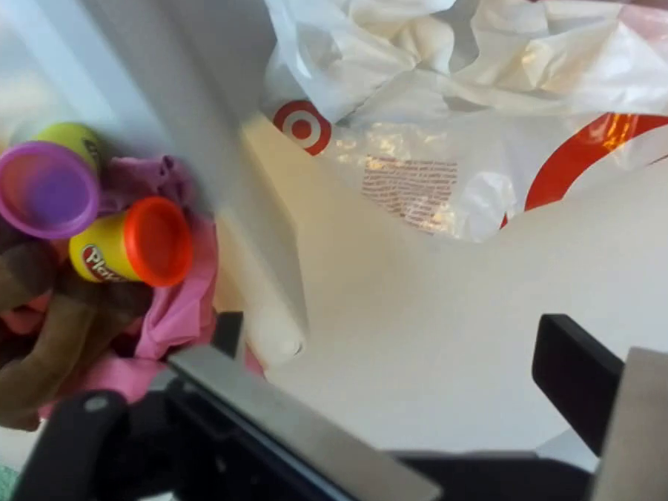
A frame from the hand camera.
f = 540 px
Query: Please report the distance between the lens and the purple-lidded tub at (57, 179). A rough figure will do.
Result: 10 inches.
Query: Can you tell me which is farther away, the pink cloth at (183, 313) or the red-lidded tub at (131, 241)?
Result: The pink cloth.
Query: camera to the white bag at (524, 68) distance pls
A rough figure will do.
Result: 11 inches.
